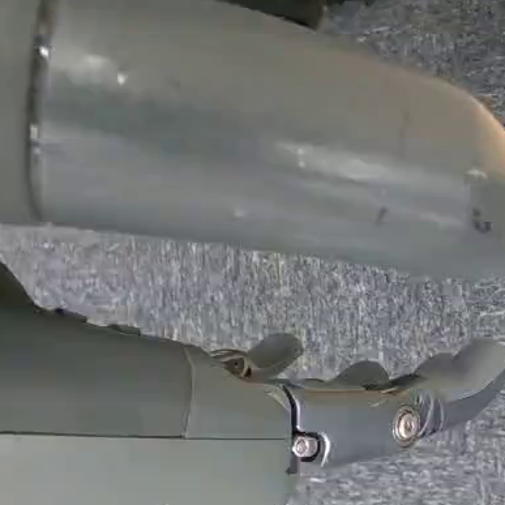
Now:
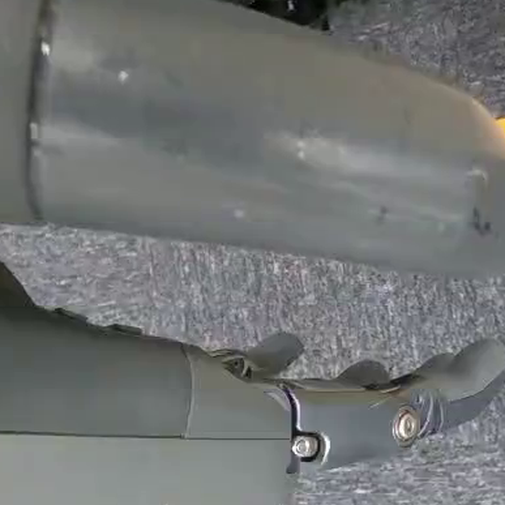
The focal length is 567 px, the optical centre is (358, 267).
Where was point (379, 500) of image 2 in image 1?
[331, 490]
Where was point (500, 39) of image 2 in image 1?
[495, 58]
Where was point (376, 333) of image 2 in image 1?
[345, 330]
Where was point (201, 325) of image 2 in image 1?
[177, 303]
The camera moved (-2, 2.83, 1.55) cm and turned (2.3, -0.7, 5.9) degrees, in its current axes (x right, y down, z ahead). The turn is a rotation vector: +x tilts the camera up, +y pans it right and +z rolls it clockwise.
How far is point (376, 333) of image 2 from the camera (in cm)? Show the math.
In image 1: (345, 330)
Lens distortion: small
Corrected for the turn = (345, 330) rotated by (-2.3, 0.7, -5.9) degrees = (360, 354)
Disparity in y = 354 - 333 = 21 px
Pixels from centre = 354 - 267 = 87 px
Depth = (focal length * move down - pixels from centre * move ahead) / disparity = (567 * 2.83 - 87 * 1.55) / 21 = (1604.61 - 134.85) / 21 = 1469.76 / 21 = 70.0 cm
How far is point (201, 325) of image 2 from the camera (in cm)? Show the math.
In image 1: (177, 303)
Lens distortion: small
Corrected for the turn = (177, 303) rotated by (-2.3, 0.7, -5.9) degrees = (190, 344)
Disparity in y = 344 - 325 = 19 px
Pixels from centre = 344 - 267 = 77 px
Depth = (focal length * move down - pixels from centre * move ahead) / disparity = (567 * 2.83 - 77 * 1.55) / 19 = (1604.61 - 119.35) / 19 = 1485.26 / 19 = 78.2 cm
